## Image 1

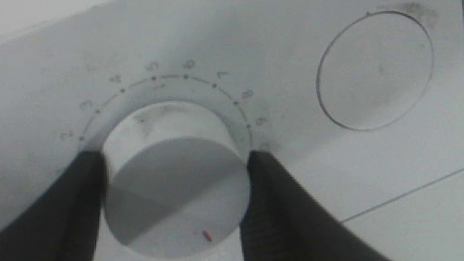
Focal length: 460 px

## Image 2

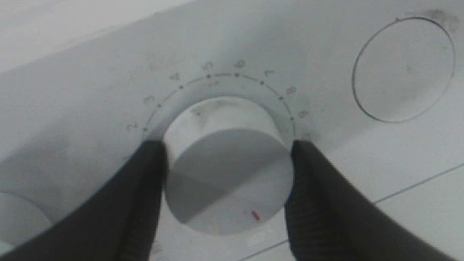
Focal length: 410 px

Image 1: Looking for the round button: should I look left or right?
right

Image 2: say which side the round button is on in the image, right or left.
right

